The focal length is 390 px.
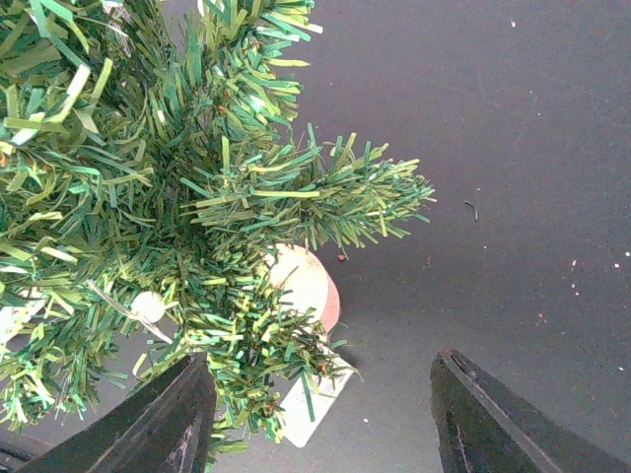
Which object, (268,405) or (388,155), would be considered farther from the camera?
(388,155)

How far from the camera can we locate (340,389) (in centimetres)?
32.7

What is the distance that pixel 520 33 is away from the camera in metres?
0.45

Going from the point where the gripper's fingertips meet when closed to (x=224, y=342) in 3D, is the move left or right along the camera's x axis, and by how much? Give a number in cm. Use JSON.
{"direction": "left", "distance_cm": 3.7}

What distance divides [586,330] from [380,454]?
18.9 cm

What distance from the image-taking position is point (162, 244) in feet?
0.57

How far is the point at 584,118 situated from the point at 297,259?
0.32 meters

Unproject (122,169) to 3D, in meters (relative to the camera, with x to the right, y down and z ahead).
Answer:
(-0.047, -0.017, 0.096)

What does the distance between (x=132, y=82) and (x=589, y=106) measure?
427mm

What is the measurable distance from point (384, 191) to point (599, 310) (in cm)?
24.7

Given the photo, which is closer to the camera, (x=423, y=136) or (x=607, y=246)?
(x=607, y=246)

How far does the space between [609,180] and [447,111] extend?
0.555ft

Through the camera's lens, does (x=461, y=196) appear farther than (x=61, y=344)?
Yes

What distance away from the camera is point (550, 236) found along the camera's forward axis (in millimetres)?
339

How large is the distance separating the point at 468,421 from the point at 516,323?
0.927ft

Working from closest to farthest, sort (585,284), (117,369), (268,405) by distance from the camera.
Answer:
(268,405) < (585,284) < (117,369)

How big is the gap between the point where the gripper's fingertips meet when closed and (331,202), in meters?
0.09

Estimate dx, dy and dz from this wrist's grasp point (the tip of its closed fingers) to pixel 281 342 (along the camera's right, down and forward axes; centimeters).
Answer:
(-1.3, 0.3, 3.9)

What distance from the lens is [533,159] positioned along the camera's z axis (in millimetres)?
375

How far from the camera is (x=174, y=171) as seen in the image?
0.17 m

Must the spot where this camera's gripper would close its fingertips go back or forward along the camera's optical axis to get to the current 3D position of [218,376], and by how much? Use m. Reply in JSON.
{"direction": "forward", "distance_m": 0.040}

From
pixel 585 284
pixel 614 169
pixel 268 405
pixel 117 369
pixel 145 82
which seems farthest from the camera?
pixel 117 369

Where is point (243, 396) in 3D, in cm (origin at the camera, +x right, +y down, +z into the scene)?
(-2.4, 5.5, 13.2)

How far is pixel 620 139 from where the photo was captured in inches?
14.21

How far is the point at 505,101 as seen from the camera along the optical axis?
16.24 inches

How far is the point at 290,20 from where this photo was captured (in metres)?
0.12

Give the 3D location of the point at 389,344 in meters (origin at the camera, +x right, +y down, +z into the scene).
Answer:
(0.068, 0.092, 0.334)
